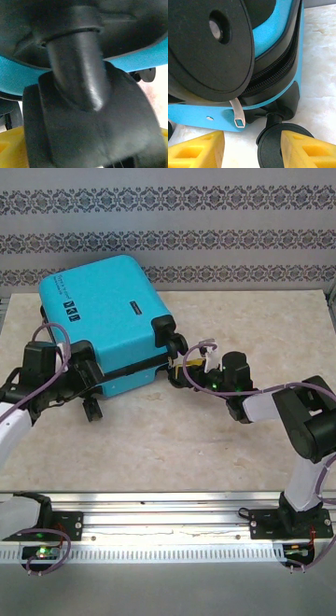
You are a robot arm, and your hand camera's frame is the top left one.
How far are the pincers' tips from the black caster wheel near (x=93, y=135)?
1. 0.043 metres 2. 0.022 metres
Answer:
1. 0.043 metres
